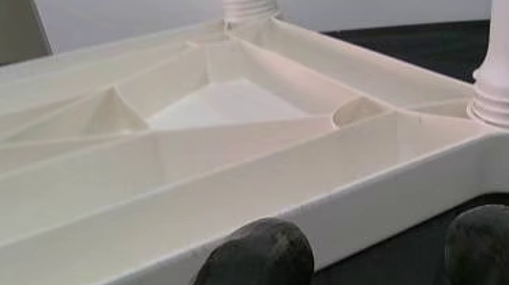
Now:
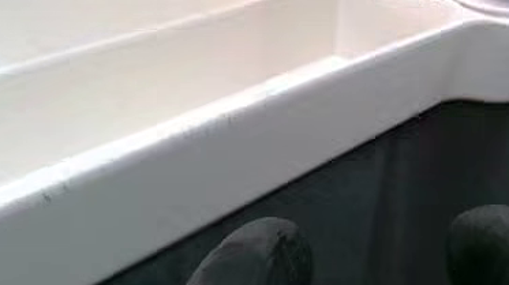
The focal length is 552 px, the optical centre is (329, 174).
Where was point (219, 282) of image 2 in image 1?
on the gripper
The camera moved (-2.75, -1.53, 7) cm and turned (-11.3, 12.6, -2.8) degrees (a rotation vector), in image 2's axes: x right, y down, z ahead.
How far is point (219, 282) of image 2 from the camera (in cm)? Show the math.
Same point in image 1: it moves with the camera, so can't triangulate
Estimated depth ≈ 7.2 cm
